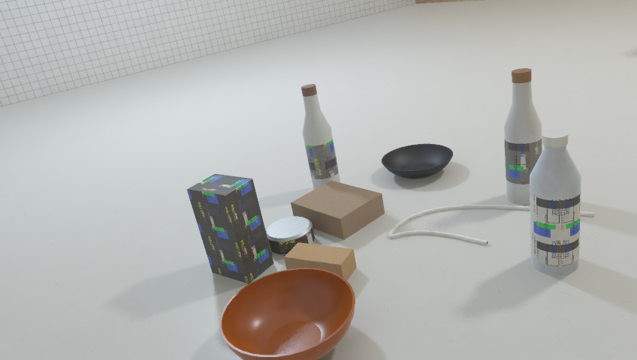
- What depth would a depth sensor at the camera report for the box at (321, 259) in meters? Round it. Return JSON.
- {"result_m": 0.8}
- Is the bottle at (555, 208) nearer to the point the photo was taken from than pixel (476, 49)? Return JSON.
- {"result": true}
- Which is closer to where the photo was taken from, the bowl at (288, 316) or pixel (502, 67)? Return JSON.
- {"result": "bowl at (288, 316)"}
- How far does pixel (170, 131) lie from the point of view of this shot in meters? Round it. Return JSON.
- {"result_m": 1.8}
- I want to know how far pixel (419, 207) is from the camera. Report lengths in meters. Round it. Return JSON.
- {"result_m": 0.9}
